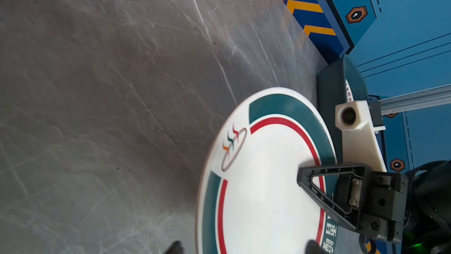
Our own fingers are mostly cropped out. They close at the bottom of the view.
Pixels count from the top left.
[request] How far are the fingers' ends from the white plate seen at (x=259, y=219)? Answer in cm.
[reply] 7.0 centimetres
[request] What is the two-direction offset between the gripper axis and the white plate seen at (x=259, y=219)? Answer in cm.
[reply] right by 1.1 centimetres; down by 4.1 centimetres
